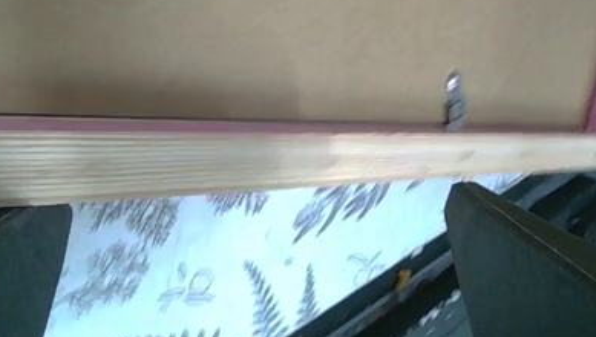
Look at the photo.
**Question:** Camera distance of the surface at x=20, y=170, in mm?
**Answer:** It's 129 millimeters away.

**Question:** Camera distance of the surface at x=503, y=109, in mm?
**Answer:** It's 264 millimeters away.

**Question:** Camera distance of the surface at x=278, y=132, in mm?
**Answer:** It's 179 millimeters away.

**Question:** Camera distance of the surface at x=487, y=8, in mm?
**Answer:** It's 235 millimeters away.

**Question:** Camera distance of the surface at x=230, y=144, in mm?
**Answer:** It's 167 millimeters away.

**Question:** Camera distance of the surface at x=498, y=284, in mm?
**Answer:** It's 119 millimeters away.

